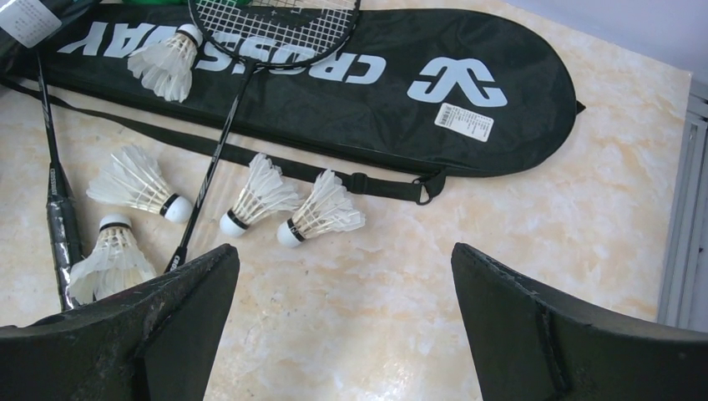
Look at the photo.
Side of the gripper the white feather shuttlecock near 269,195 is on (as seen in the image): left
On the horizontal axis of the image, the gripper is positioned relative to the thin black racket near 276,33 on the right.
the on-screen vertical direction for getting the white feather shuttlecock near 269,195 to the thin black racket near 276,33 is up
